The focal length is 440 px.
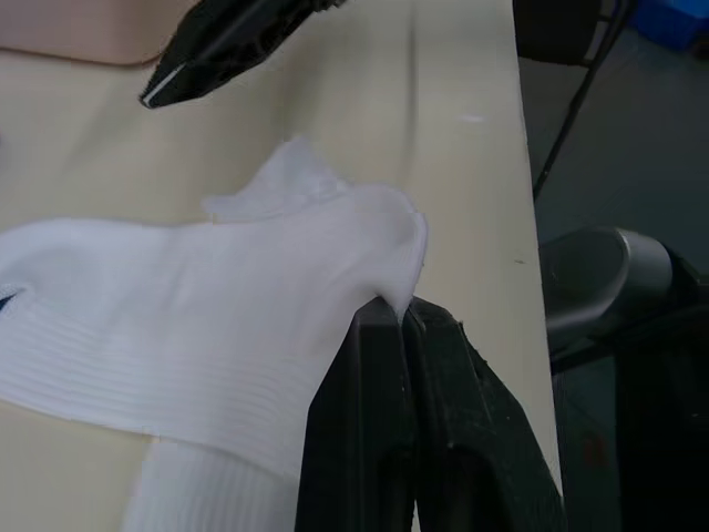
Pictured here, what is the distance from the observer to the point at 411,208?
99 millimetres

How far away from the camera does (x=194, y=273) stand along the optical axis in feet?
0.493

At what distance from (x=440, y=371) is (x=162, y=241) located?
0.427ft

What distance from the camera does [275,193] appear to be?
17.0 cm

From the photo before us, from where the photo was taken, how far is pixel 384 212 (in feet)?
0.337

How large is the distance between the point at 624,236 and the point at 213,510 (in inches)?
13.71

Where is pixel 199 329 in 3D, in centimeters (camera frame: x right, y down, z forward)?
(-4.9, 2.0, 13.8)

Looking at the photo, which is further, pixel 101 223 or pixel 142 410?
pixel 101 223

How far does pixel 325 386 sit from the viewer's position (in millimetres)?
64

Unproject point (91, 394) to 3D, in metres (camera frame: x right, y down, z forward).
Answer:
(-0.081, 0.039, 0.132)

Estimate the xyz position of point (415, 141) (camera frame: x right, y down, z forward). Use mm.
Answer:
(36, -73, 257)

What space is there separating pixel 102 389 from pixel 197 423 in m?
0.036

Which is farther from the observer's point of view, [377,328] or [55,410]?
[55,410]

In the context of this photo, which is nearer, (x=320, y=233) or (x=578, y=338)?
(x=320, y=233)

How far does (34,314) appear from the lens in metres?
0.147

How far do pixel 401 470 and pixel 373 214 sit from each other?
2.48 inches

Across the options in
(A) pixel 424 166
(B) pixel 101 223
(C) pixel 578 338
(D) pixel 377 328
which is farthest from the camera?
(C) pixel 578 338

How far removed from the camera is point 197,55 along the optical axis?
13.5 cm

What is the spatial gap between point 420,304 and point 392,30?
305mm

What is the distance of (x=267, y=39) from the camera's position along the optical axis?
150 millimetres

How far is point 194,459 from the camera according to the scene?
0.385ft

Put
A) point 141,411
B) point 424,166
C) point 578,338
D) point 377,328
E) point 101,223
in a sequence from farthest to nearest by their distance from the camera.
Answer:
1. point 578,338
2. point 424,166
3. point 101,223
4. point 141,411
5. point 377,328

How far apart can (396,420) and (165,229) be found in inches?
5.31
